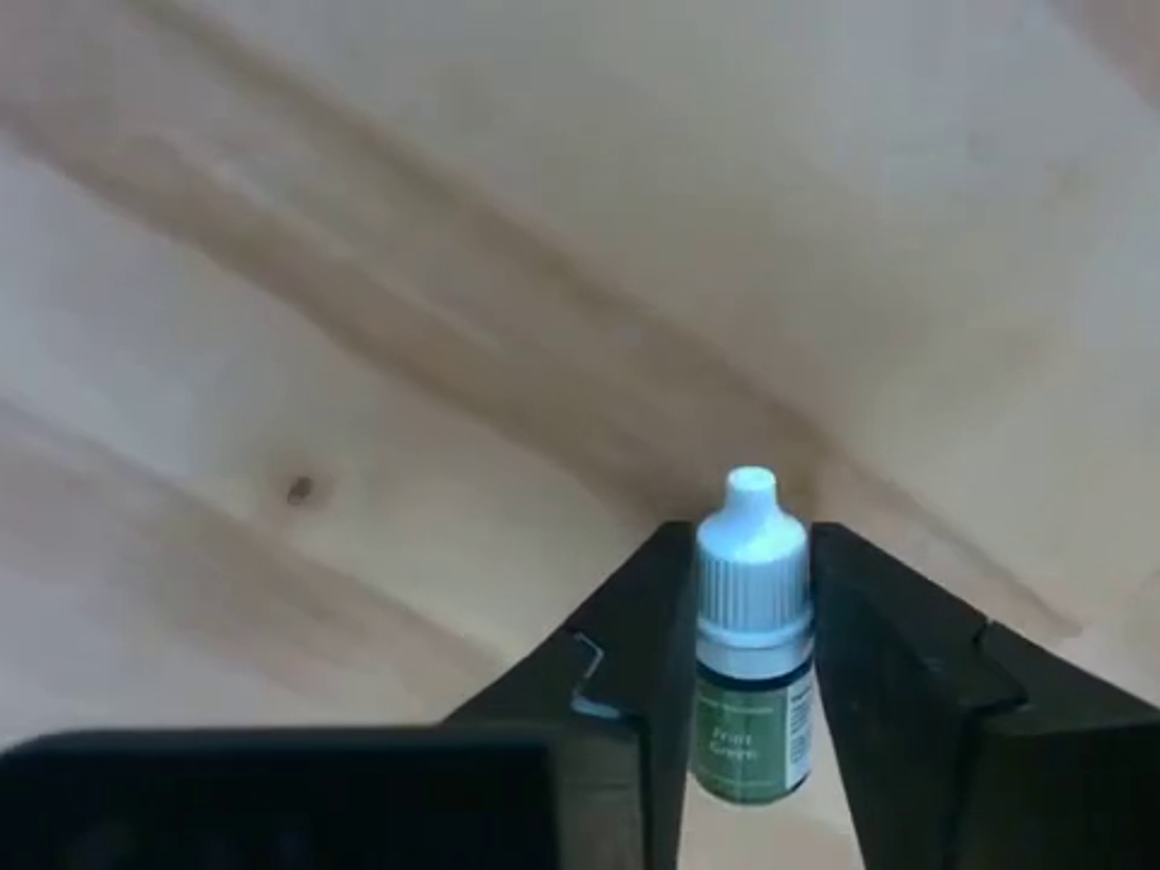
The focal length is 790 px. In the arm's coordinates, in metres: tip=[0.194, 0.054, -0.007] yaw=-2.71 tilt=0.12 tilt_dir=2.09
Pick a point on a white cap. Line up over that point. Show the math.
White cap: pixel (747, 544)
Going straight down, the gripper lands at: (768, 567)
Error right in the image ≈ -0.003 m
Error up in the image ≈ 0.009 m
Image right, in the arm's axes = (cos(yaw), sin(yaw)) = (cos(-2.71), sin(-2.71)) = (-0.908, -0.418)
Image up, in the arm's axes = (-sin(yaw), cos(yaw)) = (0.418, -0.908)
Move = error right × image right + error up × image up = -0.003 × (-0.908, -0.418) + 0.009 × (0.418, -0.908) = (0.006, -0.007) m
New position = tip + move = (0.194, 0.054) + (0.006, -0.007) = (0.200, 0.047) m
Length of the move = √(0.006² + (-0.007)²) = 0.009 m
Already lined up (within 0.02 m)? 0.009 < 0.02, so yes
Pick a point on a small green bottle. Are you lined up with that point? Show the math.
Small green bottle: pixel (747, 702)
Going straight down, the gripper lands at: (768, 567)
Error right in the image ≈ -0.004 m
Error up in the image ≈ -0.010 m
Image right, in the arm's axes = (cos(yaw), sin(yaw)) = (cos(-2.71), sin(-2.71)) = (-0.908, -0.418)
Image up, in the arm's axes = (-sin(yaw), cos(yaw)) = (0.418, -0.908)
Move = error right × image right + error up × image up = -0.004 × (-0.908, -0.418) + (-0.010) × (0.418, -0.908) = (-0.001, 0.011) m
New position = tip + move = (0.194, 0.054) + (-0.001, 0.011) = (0.193, 0.065) m
Length of the move = √((-0.001)² + 0.011²) = 0.011 m
Lined up (within 0.02 m)? 0.011 < 0.02, so yes
